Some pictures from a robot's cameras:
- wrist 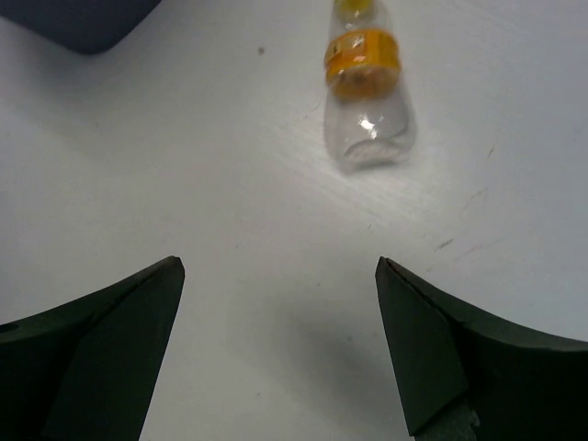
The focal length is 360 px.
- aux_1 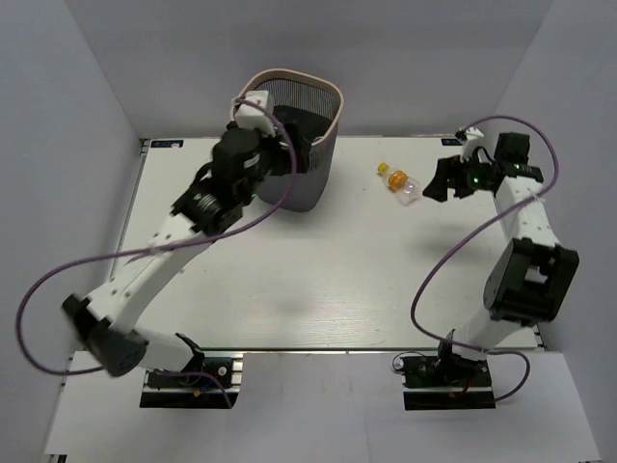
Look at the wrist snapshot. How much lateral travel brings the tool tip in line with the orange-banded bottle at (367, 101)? right by 65 mm
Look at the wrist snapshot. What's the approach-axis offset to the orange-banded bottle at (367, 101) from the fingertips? 184 mm
